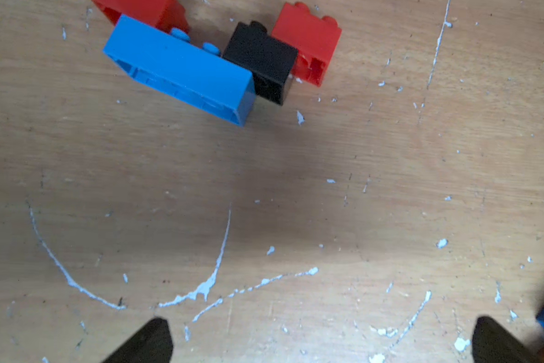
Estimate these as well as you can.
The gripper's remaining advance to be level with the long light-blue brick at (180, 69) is 8.0 centimeters.
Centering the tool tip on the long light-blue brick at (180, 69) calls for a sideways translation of 6.0 centimeters left.
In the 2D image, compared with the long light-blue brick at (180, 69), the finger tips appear lower.
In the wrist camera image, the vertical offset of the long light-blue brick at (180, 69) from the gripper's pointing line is 5.8 centimeters up.
